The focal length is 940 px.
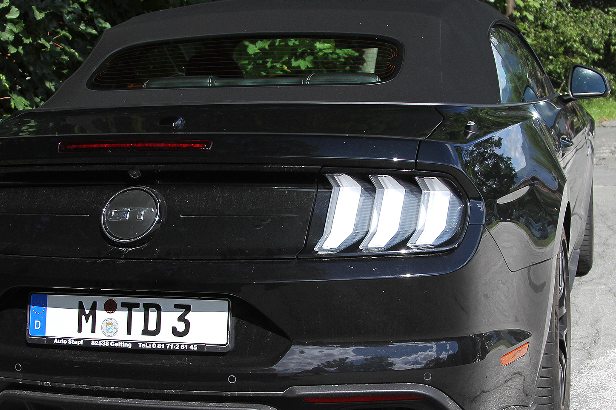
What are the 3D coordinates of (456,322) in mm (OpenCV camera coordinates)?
(396, 312, 2490)

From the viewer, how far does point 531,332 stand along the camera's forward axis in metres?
2.84

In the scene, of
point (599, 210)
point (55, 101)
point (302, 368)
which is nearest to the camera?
point (302, 368)

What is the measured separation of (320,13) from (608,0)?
30849mm

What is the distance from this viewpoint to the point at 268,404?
2.49 metres

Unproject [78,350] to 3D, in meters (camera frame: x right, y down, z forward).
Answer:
(-0.64, 0.41, 2.61)

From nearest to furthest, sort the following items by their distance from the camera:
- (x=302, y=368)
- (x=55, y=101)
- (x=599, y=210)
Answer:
(x=302, y=368), (x=55, y=101), (x=599, y=210)

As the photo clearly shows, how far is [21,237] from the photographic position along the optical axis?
2698mm

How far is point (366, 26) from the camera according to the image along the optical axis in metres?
3.51

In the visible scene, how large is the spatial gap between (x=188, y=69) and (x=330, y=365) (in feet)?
5.26

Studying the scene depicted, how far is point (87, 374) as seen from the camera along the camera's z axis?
8.50 feet

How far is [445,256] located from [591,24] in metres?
27.5

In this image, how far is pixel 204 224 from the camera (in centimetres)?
255

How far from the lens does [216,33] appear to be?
3700 mm

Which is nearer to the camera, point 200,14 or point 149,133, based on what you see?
point 149,133

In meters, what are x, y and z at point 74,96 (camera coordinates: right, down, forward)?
(-0.92, -0.43, 3.69)

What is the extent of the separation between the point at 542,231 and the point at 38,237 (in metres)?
1.55

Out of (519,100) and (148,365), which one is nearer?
(148,365)

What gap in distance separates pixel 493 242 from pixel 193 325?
2.79 ft

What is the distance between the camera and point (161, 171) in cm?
260

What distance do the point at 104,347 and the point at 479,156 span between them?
1.18 metres

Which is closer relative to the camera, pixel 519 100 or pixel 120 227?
pixel 120 227

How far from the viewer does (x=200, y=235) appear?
2538 mm
